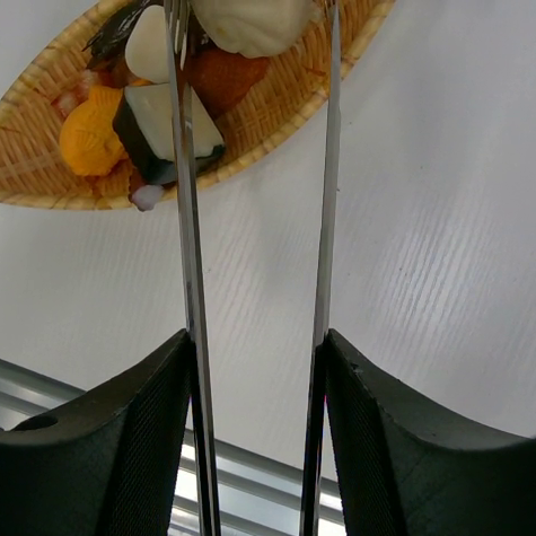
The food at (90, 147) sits 14.8 cm from the gripper's fingertips.
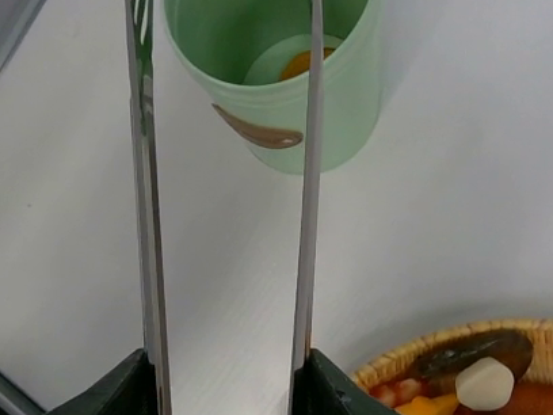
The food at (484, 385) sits 22.5 cm from the gripper's fingertips.
